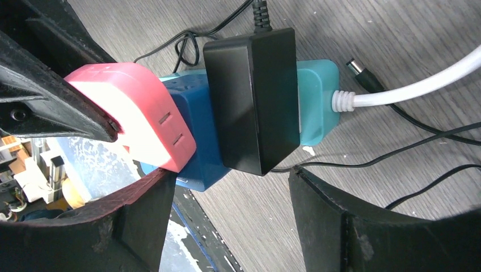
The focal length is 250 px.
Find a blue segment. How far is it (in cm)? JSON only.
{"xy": [204, 170], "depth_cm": 13.3}
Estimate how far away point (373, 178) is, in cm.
16.9
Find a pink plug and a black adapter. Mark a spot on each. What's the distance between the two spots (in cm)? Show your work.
Pink plug: pixel (121, 86), depth: about 9.2 cm
Black adapter: pixel (251, 68), depth: about 10.9 cm
Difference across the image: about 5.1 cm
Depth difference = 10.9 - 9.2 = 1.7 cm
Straight-line distance = sqrt(difference across the image^2 + depth difference^2) = sqrt(5.1^2 + 1.7^2) = 5.4 cm
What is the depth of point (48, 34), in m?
0.12
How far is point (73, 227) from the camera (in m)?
0.06
